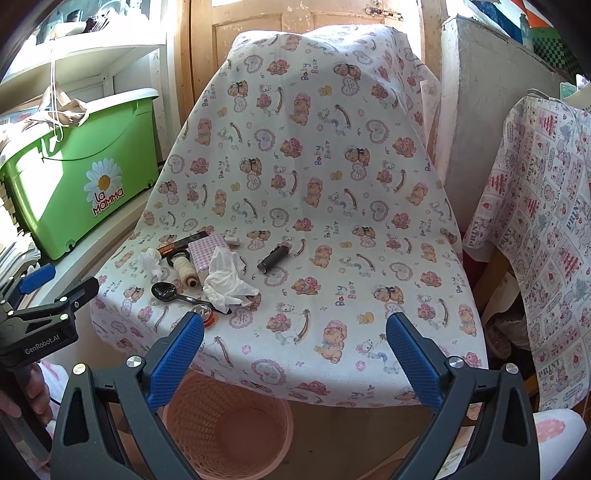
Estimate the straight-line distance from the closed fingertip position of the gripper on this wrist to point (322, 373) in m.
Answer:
0.092

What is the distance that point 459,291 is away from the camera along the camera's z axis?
0.238 metres

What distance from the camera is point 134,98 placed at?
33.0cm

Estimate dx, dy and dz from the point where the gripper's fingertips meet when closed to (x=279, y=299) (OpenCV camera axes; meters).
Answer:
(-0.019, 0.020, 0.121)

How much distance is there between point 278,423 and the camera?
0.428 meters

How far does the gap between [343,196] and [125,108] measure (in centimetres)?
51.9

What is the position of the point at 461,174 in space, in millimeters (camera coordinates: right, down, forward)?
(363, -162, 378)

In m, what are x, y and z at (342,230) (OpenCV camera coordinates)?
(0.075, -0.029, 0.357)

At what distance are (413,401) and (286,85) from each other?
41.4 cm

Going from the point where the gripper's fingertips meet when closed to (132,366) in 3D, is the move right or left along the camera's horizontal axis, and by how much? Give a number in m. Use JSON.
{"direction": "left", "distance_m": 0.059}

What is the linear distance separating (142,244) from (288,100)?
0.343m

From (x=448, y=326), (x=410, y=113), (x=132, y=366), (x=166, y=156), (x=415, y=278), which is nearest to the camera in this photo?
(x=132, y=366)

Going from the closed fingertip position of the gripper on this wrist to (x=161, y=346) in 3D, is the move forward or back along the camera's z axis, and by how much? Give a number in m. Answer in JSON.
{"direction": "back", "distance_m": 0.056}

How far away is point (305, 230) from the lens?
1.173 feet

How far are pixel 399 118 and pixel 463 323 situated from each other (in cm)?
27.3

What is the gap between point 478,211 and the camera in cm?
33.2

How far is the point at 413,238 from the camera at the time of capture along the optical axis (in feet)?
1.103

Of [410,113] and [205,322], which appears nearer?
[205,322]

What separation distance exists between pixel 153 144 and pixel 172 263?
40.4 cm

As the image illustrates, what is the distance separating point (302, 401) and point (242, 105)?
1.318 feet

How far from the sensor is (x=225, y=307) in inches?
8.98

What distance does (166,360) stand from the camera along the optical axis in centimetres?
6.6

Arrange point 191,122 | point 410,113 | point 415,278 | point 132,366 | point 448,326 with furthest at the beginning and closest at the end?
1. point 410,113
2. point 191,122
3. point 415,278
4. point 448,326
5. point 132,366

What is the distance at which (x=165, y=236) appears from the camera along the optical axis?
36.2 centimetres

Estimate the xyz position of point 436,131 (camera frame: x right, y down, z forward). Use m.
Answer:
(0.335, -0.279, 0.411)

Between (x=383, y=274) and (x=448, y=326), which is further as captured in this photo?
(x=383, y=274)
